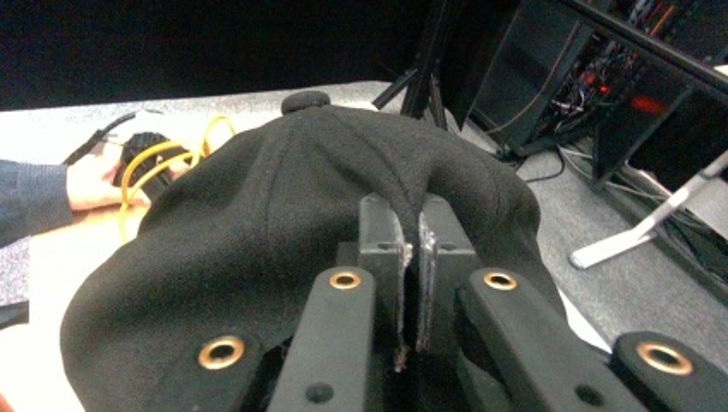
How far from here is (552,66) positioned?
1436 millimetres

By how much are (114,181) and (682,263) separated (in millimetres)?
1984

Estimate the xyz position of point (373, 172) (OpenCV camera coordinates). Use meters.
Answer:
(0.003, -0.010, 0.116)

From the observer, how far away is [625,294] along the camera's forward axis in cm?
137.7

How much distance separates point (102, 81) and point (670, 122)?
7.810 ft

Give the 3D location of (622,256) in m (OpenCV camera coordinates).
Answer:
(1.054, 0.208, 1.508)

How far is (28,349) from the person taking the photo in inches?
15.70

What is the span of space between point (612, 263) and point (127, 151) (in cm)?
165.9

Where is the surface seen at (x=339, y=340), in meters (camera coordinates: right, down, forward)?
(-0.004, 0.021, 0.058)

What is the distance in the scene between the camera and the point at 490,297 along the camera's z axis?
6.8cm

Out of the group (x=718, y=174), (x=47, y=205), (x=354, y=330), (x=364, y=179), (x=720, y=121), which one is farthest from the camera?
(x=720, y=121)

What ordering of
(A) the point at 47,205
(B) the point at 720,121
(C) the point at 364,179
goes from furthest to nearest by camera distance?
1. (B) the point at 720,121
2. (A) the point at 47,205
3. (C) the point at 364,179

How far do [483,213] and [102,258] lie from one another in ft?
1.711

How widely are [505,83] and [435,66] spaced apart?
1.060ft

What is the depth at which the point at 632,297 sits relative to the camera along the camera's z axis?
1.370m

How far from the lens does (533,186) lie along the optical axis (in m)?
1.721

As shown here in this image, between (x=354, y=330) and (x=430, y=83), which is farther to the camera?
(x=430, y=83)

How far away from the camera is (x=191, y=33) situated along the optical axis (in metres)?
1.304

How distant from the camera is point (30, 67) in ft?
3.890

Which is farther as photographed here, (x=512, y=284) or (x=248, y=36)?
(x=248, y=36)

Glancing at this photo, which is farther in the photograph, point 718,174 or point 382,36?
point 382,36

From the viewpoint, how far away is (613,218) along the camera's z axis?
166.4cm

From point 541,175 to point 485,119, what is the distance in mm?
384
